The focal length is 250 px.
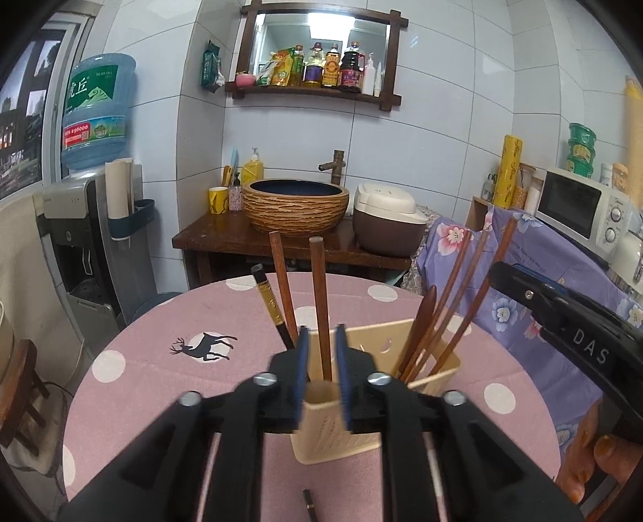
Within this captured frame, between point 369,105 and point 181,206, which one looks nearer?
point 181,206

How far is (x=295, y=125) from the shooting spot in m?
0.959

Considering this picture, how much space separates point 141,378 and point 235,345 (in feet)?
0.549

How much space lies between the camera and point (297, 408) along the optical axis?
2.59 inches

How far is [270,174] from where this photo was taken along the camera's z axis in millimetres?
1060

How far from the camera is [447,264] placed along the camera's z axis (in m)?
0.720

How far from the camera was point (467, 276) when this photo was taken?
19.8cm

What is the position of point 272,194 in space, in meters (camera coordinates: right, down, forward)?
(-0.148, -0.223, 0.701)

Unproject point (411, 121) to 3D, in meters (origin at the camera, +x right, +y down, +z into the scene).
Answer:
(0.413, -0.687, 0.937)

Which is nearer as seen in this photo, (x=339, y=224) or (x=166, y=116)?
(x=166, y=116)

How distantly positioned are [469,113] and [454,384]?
1.238 m

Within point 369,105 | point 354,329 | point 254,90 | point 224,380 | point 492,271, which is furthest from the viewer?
point 369,105

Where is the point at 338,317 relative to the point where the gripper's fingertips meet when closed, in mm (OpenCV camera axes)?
(31, 57, 332)

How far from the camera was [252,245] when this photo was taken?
724 millimetres

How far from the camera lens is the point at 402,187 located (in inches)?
43.15

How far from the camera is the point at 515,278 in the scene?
0.379 feet

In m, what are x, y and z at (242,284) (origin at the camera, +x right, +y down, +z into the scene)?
(-0.175, 0.032, 0.524)

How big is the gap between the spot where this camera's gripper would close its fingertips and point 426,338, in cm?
13.4

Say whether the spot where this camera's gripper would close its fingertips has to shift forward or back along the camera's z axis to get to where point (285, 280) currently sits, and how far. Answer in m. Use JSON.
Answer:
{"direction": "forward", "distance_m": 0.048}

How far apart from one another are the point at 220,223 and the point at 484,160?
131.0 cm

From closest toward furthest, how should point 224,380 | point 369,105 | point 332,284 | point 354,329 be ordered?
point 354,329
point 224,380
point 332,284
point 369,105

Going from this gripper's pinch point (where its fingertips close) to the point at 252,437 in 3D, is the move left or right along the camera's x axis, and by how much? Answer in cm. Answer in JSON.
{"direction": "left", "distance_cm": 1.7}

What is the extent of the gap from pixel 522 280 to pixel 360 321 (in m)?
0.364

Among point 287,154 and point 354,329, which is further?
point 287,154

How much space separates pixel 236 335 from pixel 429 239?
2.220 ft

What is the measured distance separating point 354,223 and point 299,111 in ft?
2.021

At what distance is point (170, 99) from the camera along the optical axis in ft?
1.785
